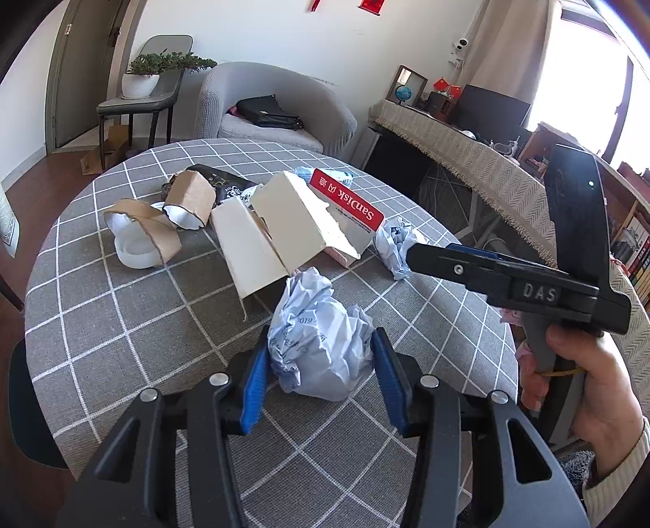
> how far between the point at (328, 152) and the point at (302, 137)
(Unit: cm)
about 14.5 cm
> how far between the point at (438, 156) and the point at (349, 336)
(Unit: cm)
about 112.5 cm
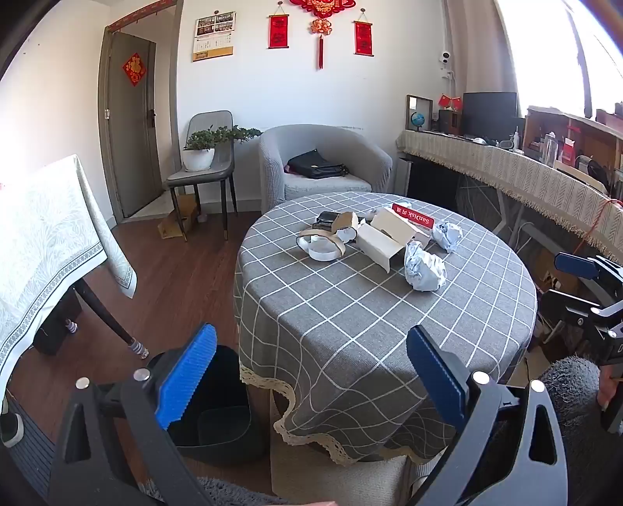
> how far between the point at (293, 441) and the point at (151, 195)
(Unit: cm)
about 287.7 cm
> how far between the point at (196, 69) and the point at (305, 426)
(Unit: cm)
about 204.3 cm
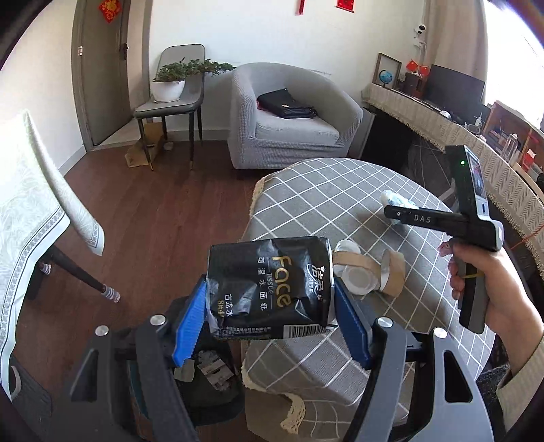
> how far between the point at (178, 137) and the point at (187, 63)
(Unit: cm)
about 64.0 cm
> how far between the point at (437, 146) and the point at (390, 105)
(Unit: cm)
about 52.1 cm
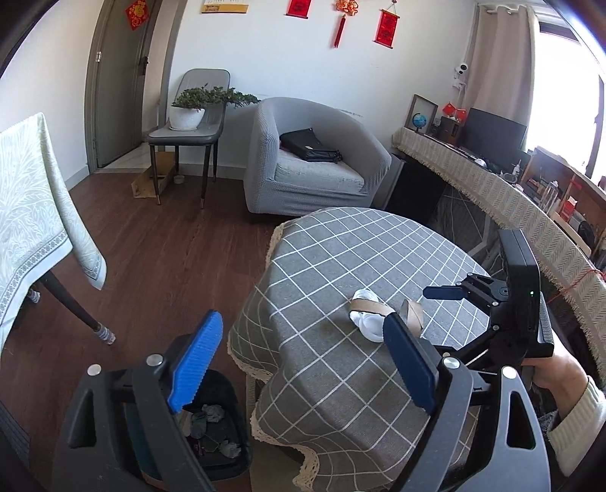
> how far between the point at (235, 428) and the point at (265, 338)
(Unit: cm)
about 45.8 cm
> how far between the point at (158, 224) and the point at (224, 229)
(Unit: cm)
about 37.7 cm
